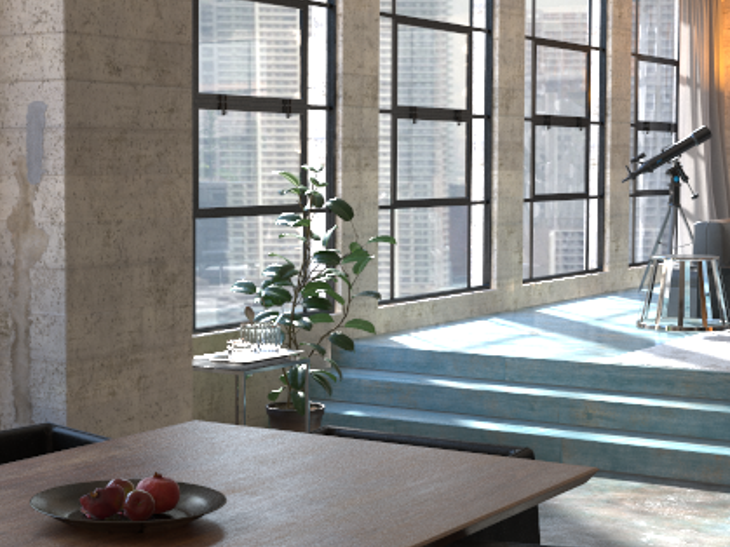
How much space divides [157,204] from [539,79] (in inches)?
231

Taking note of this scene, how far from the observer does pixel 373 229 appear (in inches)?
390

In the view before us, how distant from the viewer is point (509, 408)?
8558 mm

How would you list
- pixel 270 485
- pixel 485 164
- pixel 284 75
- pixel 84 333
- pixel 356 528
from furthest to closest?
1. pixel 485 164
2. pixel 284 75
3. pixel 84 333
4. pixel 270 485
5. pixel 356 528

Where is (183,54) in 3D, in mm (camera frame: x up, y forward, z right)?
(1015, 7113, -840)

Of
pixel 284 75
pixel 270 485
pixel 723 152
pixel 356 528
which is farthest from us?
pixel 723 152

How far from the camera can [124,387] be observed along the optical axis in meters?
6.83

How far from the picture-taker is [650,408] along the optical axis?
817 cm

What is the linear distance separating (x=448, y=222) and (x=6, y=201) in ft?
16.0

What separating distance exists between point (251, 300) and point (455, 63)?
2.98 meters

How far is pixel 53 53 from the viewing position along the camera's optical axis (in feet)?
21.0

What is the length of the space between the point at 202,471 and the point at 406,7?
268 inches

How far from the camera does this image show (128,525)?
126 inches

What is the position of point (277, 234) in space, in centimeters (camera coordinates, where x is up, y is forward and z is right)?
(23, 906, -51)

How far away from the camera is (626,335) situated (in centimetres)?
1008

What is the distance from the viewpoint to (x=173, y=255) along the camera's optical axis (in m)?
7.10

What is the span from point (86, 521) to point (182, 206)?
4059 millimetres

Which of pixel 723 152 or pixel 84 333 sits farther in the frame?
pixel 723 152

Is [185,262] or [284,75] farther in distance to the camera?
[284,75]

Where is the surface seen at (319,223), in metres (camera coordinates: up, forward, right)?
(0.30, 9.47, -0.28)

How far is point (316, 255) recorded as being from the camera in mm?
8128

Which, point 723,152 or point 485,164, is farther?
point 723,152

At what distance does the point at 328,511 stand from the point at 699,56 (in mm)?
11965
